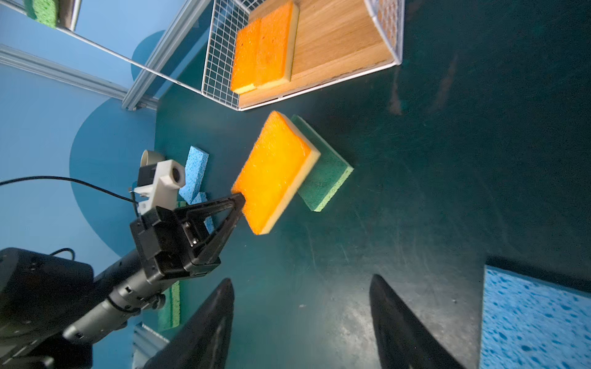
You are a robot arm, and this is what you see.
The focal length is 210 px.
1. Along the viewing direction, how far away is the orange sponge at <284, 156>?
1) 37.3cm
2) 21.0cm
2
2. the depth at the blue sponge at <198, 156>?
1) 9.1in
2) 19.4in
2
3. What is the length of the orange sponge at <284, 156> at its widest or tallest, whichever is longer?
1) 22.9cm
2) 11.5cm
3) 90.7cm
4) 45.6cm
2
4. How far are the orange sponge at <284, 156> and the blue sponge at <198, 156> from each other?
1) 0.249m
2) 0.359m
2
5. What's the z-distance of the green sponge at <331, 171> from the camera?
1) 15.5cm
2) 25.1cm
2
